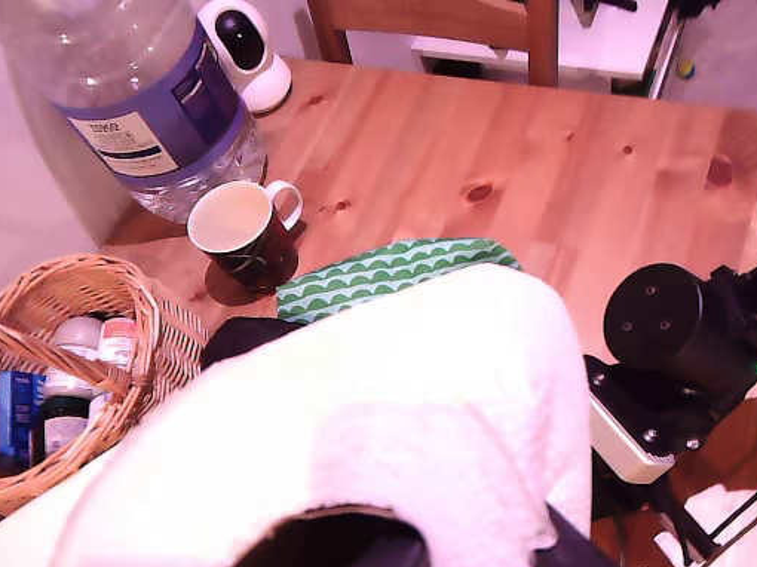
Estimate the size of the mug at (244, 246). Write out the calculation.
Real size: about 9.7 cm
Endpoints: (244, 181), (244, 285)
Size in pixels = 285 - 181 = 104 px
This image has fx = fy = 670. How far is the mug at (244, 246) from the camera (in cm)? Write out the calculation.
Depth = focal length * real size / size in pixels = 670 * 9.7 / 104 = 62.5 cm
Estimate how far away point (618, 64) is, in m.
1.188
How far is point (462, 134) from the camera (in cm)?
72.3
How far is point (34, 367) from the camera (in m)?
0.606
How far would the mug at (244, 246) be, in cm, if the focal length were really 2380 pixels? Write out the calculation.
Depth = focal length * real size / size in pixels = 2380 * 9.7 / 104 = 222.0 cm
